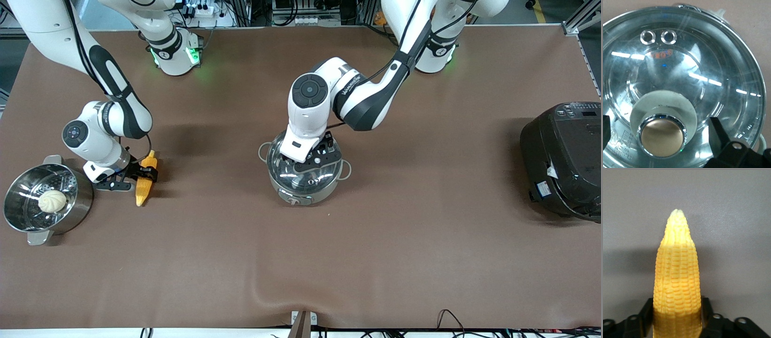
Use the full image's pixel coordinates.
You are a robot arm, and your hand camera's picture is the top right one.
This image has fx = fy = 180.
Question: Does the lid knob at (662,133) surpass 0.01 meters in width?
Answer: Yep.

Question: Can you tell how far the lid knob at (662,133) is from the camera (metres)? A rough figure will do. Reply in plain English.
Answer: 0.15 meters from the camera.

